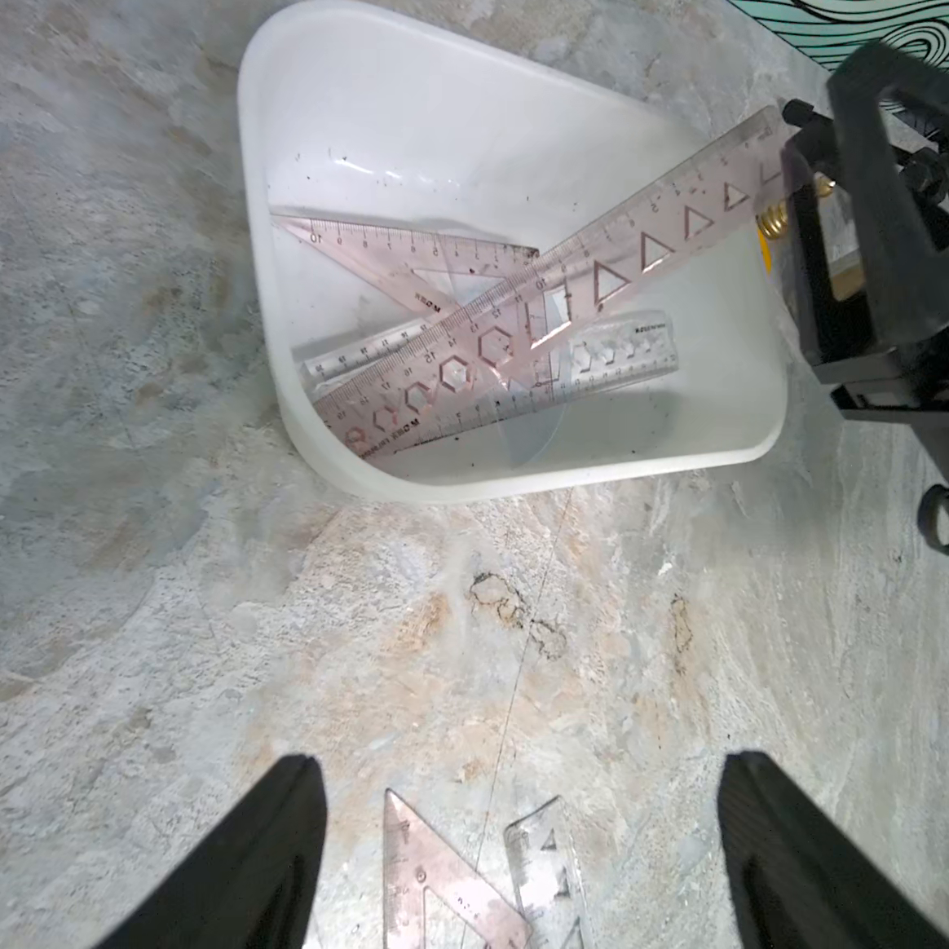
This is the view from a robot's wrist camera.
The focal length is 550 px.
- L/R of the pink triangle at (429,877) w.r.t. gripper: left
- fingertip-to-white storage box at (260,226) lateral offset: left by 7.3 centimeters
- forward distance from the jaw tips along the tool axis to the white storage box at (260,226): 10.3 centimeters
- the white storage box at (260,226) vertical offset from gripper line, tool frame: up by 7.5 centimeters
